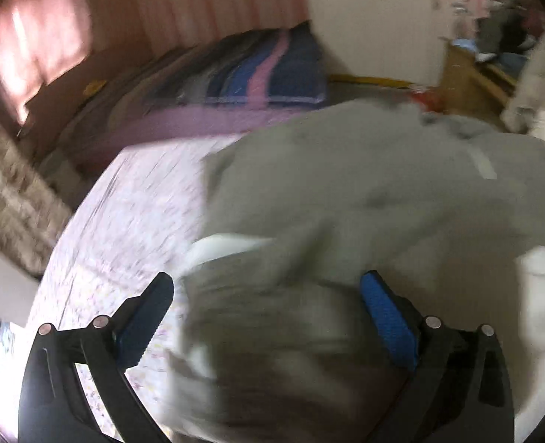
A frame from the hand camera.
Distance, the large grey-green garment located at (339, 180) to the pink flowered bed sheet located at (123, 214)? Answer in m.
0.211
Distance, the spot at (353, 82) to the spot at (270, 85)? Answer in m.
1.552
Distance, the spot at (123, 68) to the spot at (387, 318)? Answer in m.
3.166
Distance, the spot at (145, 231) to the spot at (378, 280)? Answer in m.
0.190
